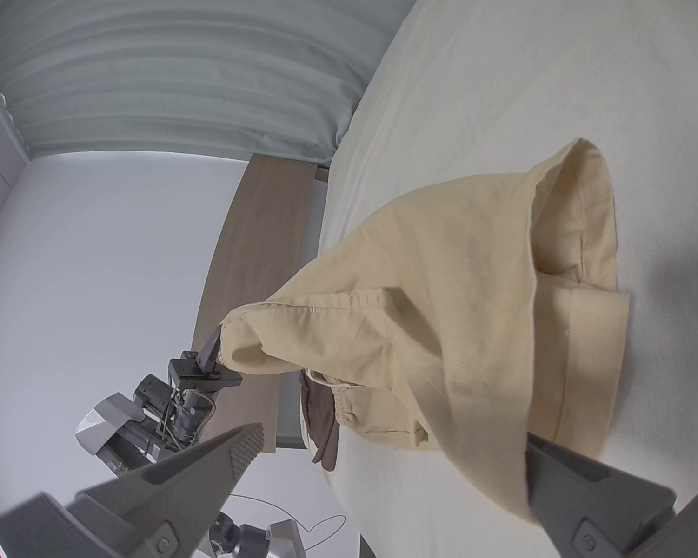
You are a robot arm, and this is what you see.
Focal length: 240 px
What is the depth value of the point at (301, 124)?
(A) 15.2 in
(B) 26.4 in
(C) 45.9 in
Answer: C
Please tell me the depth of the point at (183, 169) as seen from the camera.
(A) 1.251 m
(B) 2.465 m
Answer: A
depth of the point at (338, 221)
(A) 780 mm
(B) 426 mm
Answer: A
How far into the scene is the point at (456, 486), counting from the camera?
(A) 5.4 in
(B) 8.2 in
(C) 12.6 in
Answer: A
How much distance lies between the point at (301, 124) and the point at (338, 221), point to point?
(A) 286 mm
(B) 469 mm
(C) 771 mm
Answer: C
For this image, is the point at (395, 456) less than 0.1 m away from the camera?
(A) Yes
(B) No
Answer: B
